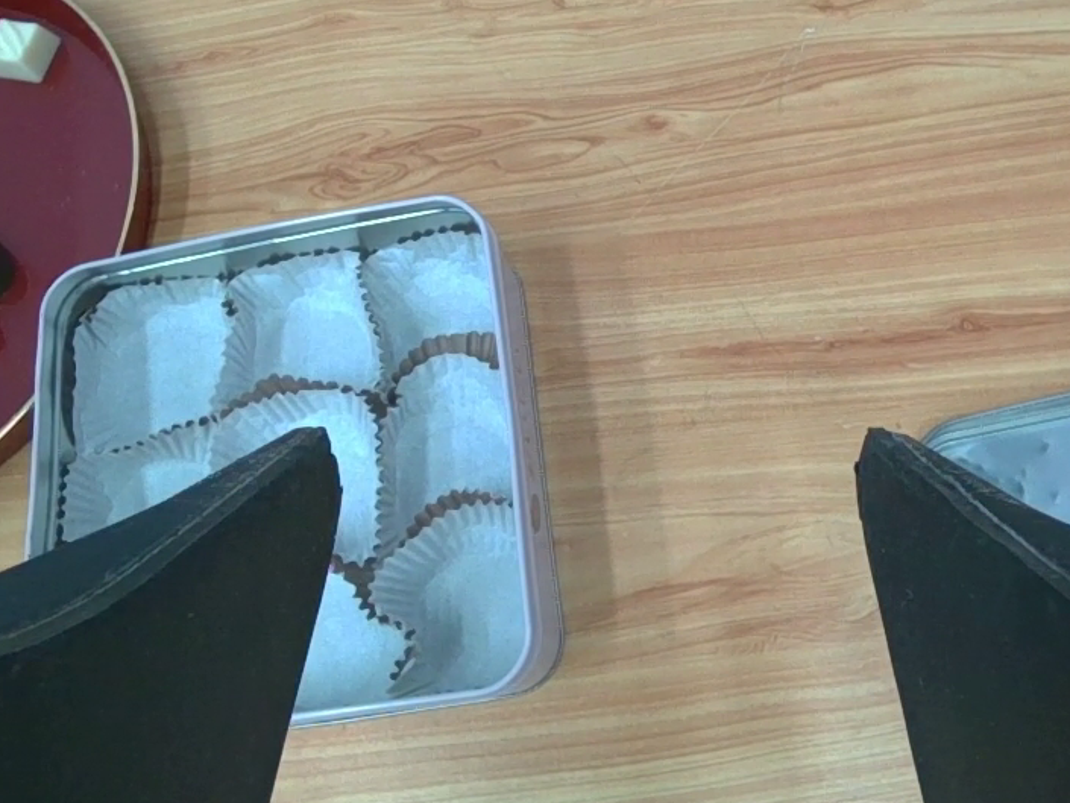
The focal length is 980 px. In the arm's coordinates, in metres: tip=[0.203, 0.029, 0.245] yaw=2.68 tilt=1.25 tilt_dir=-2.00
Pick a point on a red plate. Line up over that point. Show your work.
Red plate: at (72, 143)
Where the gripper would land: (674, 614)
Gap right in the image ≈ -0.285 m
Gap up in the image ≈ 0.225 m
Image right, in the arm's axes = (cos(yaw), sin(yaw)) = (cos(2.68), sin(2.68)) = (-0.895, 0.445)
Image up, in the arm's axes = (-sin(yaw), cos(yaw)) = (-0.445, -0.895)
Move = gap right × image right + gap up × image up = -0.285 × (-0.895, 0.445) + 0.225 × (-0.445, -0.895) = (0.155, -0.328) m
Goal = tip + move = (0.203, 0.029) + (0.155, -0.328) = (0.358, -0.299) m
Length of the move = √(0.155² + (-0.328)²) = 0.363 m
Already lined up (within 0.02 m)? 0.363 ≥ 0.02, so no
